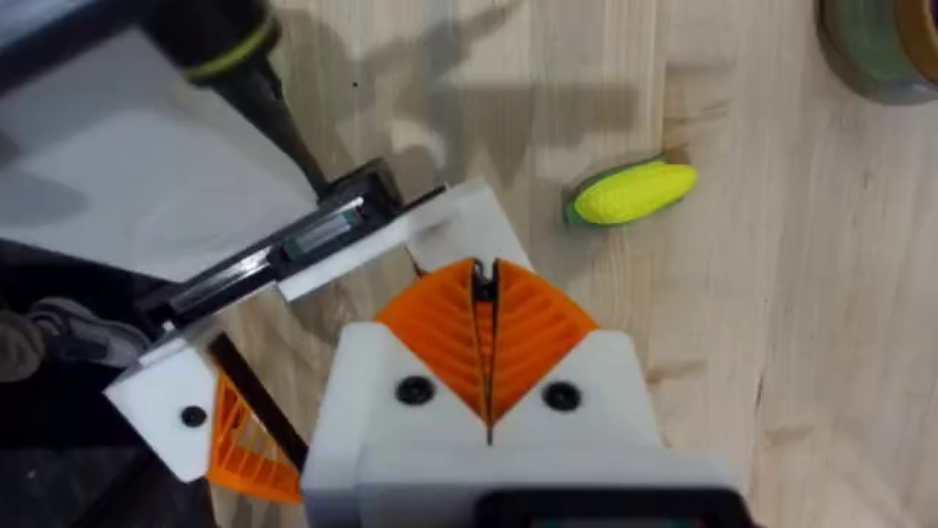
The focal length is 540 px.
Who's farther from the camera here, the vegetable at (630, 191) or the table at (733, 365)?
the table
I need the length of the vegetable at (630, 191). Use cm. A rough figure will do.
9 cm
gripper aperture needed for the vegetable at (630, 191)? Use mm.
36 mm
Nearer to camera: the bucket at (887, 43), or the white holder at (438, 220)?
the white holder
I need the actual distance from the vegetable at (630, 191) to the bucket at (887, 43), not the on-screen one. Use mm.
157 mm
